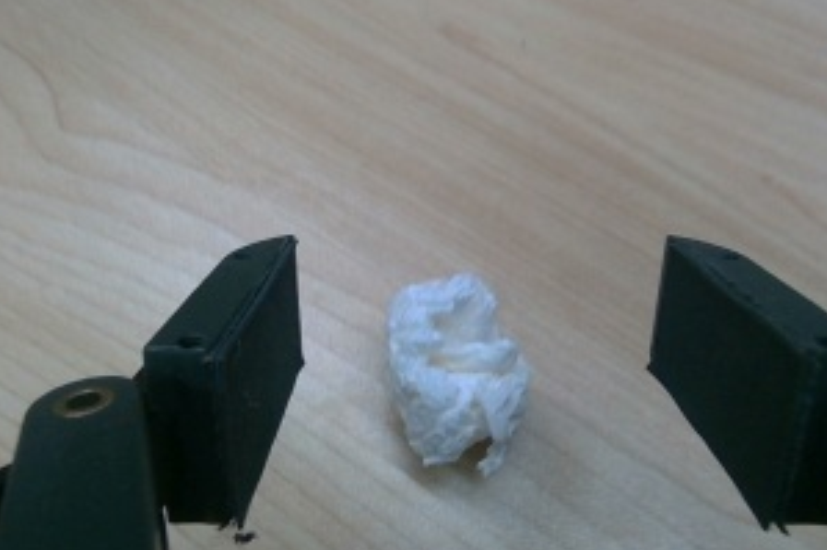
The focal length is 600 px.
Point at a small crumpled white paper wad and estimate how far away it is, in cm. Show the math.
Location: (460, 374)
Edges: (459, 275), (459, 460)
Size in the image = 460 - 275 = 185 px
True size ≈ 3.9 cm
Depth = focal length · true size / size in the image = 600 · 3.9 / 185 = 12.6 cm
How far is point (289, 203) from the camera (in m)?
0.175
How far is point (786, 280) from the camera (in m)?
0.166
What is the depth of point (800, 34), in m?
0.217
